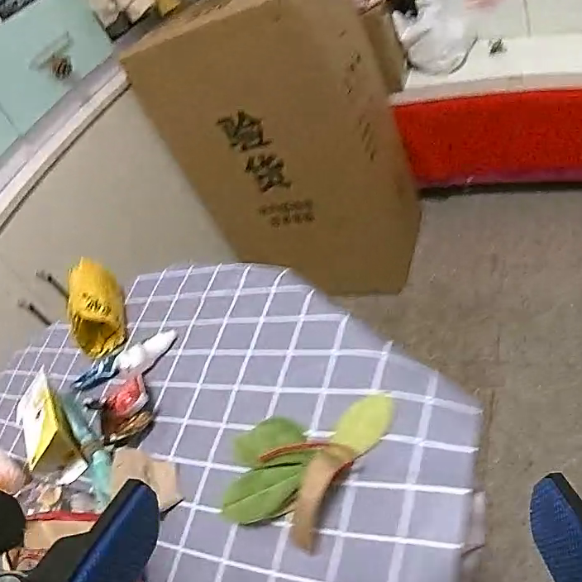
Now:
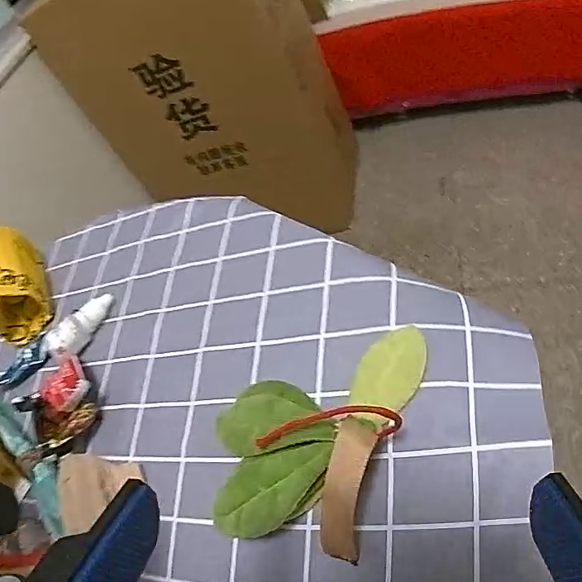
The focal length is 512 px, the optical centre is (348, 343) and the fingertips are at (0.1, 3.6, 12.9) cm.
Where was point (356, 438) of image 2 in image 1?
[325, 466]
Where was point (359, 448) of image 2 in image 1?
[325, 474]
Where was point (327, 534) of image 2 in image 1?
[295, 531]
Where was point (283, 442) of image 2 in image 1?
[277, 461]
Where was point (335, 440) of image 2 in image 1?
[309, 465]
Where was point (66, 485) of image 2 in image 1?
[117, 470]
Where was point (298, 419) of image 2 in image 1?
[290, 446]
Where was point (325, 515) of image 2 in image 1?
[296, 517]
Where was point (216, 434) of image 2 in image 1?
[235, 449]
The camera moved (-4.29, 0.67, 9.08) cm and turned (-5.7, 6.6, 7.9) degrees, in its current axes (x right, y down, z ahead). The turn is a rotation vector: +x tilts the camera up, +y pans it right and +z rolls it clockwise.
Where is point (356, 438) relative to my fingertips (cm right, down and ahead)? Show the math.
Same point in image 1: (325, 466)
Lens distortion: small
With the camera's turn undone = (325, 466) rotated by (5.7, -6.6, -7.9) degrees = (280, 420)
Shift in x = 280 − 356 = -76 px
Pixels from centre = 280 − 348 = -68 px
Depth = (focal length × move right − pixels from centre × move ahead) / shift = (512 × (-4.29) − (-68) × 9.08) / (-76) = (-2196.48 − (-617.44)) / (-76) = -1579.04 / (-76) = 20.8 cm
Right of the camera = (x − centre x) × depth / focal length = (356 − 348) × 20.8 / 512 = 0.3 cm
Down from the camera = (y − centre y) × depth / focal length = (438 − 343) × 20.8 / 512 = 3.9 cm
From the fingertips = (right, down, depth) − fingertips = (0.3, 3.9, 20.8) − (0.1, 3.6, 12.9) = (0.2, 0.3, 7.9) cm
Between the fingers? no
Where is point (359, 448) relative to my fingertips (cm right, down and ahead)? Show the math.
Same point in image 1: (325, 474)
Lens distortion: small
With the camera's turn undone = (325, 474) rotated by (5.7, -6.6, -7.9) degrees = (281, 428)
Shift in x = 281 − 359 = -78 px
Pixels from centre = 281 − 348 = -67 px
Depth = (focal length × move right − pixels from centre × move ahead) / shift = (512 × (-4.29) − (-67) × 9.08) / (-78) = (-2196.48 − (-608.36)) / (-78) = -1588.12 / (-78) = 20.4 cm
Right of the camera = (x − centre x) × depth / focal length = (359 − 348) × 20.4 / 512 = 0.4 cm
Down from the camera = (y − centre y) × depth / focal length = (448 − 343) × 20.4 / 512 = 4.2 cm
From the fingertips = (right, down, depth) − fingertips = (0.4, 4.2, 20.4) − (0.1, 3.6, 12.9) = (0.3, 0.6, 7.5) cm
Between the fingers? no
